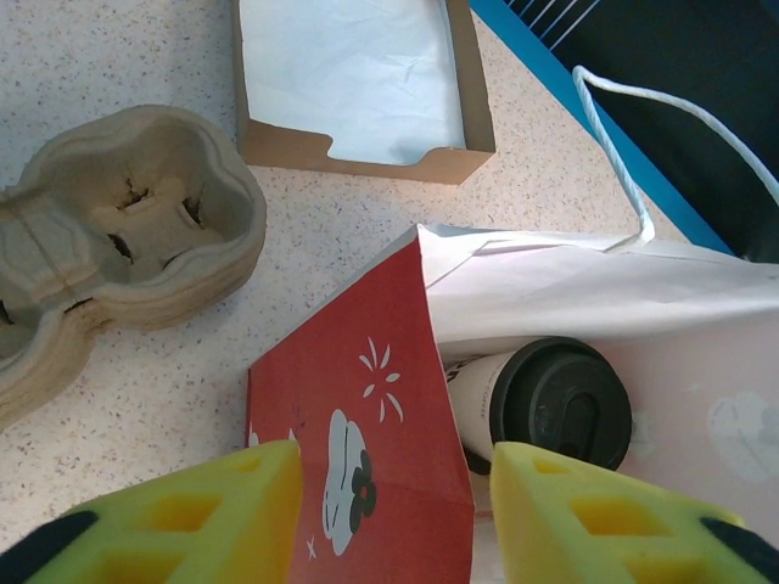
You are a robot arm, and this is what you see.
How far to the side of the end effector does the cardboard tray seen at (x=365, y=85) lie (cm)?

Just about 2.9 cm left.

The cardboard tray seen at (x=365, y=85): still ahead of the fingertips after they advance 56 cm in the direction they face?

No.

